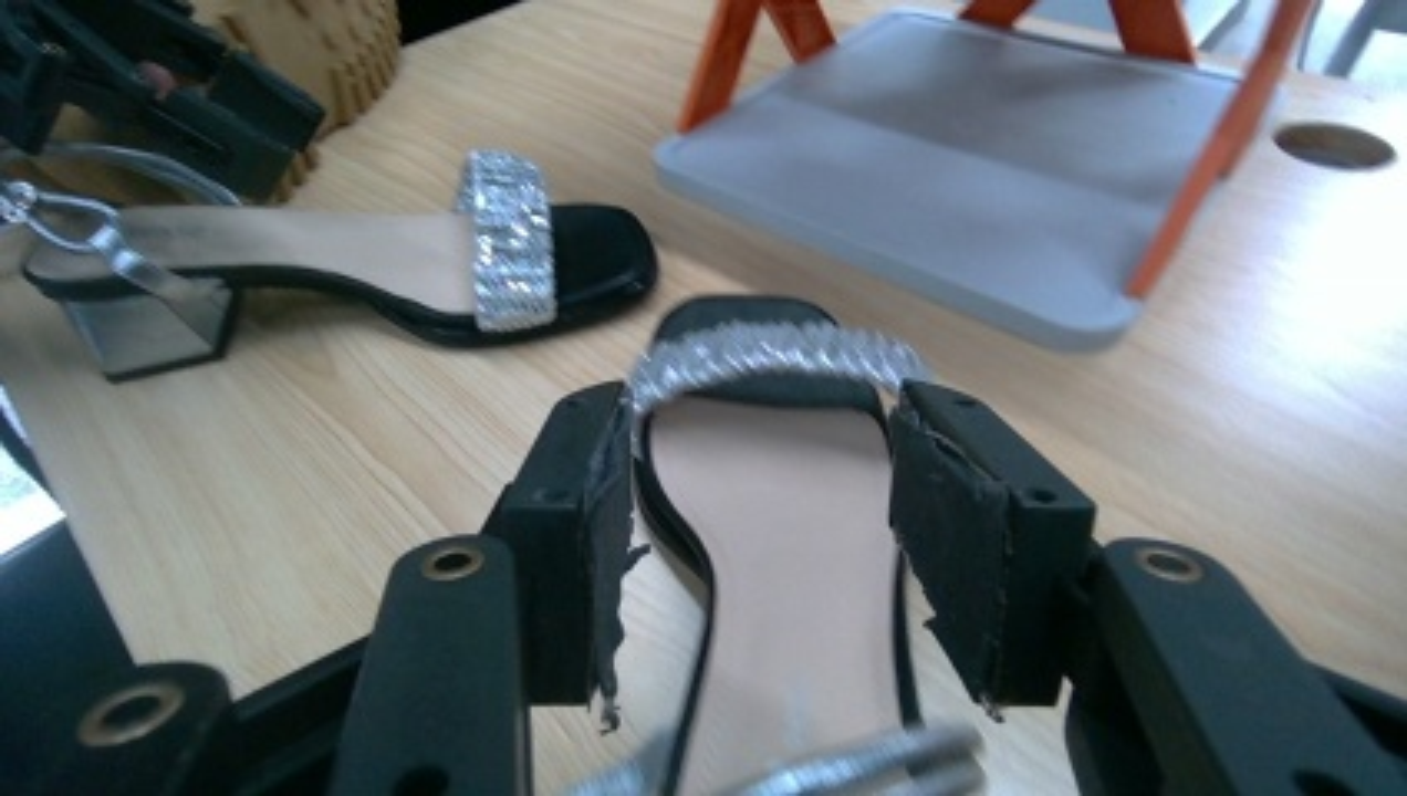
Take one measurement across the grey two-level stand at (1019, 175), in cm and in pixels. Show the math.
Actual size ~ 23.8 cm
Edges: (662, 175), (1226, 175)
Size in the image = 1226 - 662 = 564 px
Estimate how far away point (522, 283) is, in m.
0.281
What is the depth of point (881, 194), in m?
0.340
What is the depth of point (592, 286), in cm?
29.4
